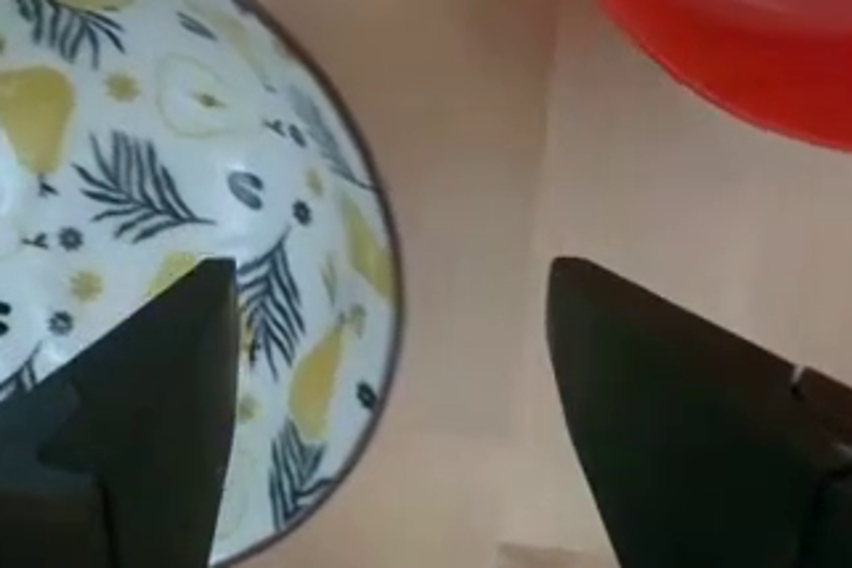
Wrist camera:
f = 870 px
Would a 200 millimetres forward shift leave the gripper's fingertips beyond the patterned mini bowl at pixel (38, 123)? Write 1 for yes and 0 for no.
=> 1
Which way, right or left, should the patterned mini bowl at pixel (38, 123) be shifted to be centred horizontally in the image?
=> right
